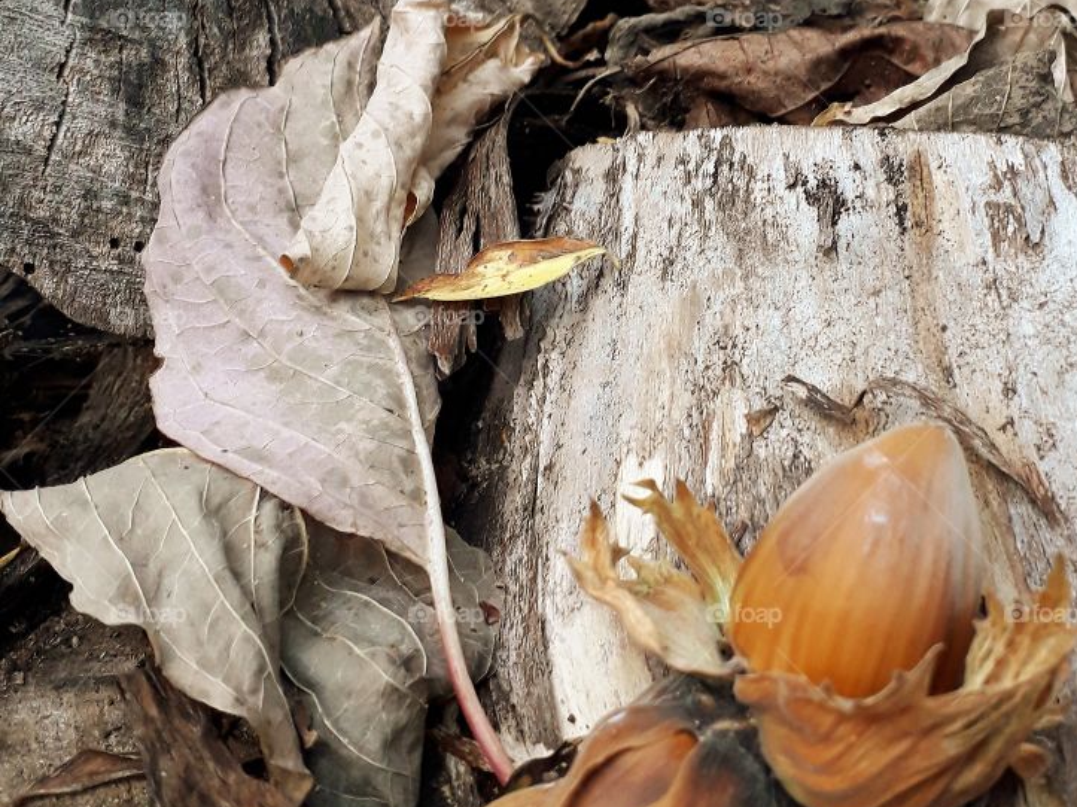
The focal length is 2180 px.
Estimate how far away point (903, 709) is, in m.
0.148
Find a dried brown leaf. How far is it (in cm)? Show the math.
Location: (799, 66)
Edges: (632, 73), (967, 39)
Span in pixels = sqrt((967 - 632)^2 + (73 - 39)^2) = 337 px
Physical span ≈ 3.2 cm
Depth = focal length * physical span / span in pixels = 2180 * 3.2 / 337 = 20.7 cm
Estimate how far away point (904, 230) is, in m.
0.180
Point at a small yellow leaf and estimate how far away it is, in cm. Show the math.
Location: (508, 270)
Edges: (396, 298), (599, 244)
Span in pixels = sqrt((599 - 396)^2 + (298 - 244)^2) = 210 px
Physical span ≈ 1.8 cm
Depth = focal length * physical span / span in pixels = 2180 * 1.8 / 210 = 18.7 cm
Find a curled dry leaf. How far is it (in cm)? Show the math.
Location: (294, 337)
Edges: (300, 57), (501, 772)
Span in pixels = sqrt((501 - 300)^2 + (772 - 57)^2) = 743 px
Physical span ≈ 6.4 cm
Depth = focal length * physical span / span in pixels = 2180 * 6.4 / 743 = 18.8 cm
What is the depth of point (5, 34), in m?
0.195
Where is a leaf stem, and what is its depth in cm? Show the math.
Location: (444, 581)
Edges: (392, 317), (498, 782)
Span in pixels = sqrt((498 - 392)^2 + (782 - 317)^2) = 477 px
Physical span ≈ 3.8 cm
Depth = focal length * physical span / span in pixels = 2180 * 3.8 / 477 = 17.4 cm
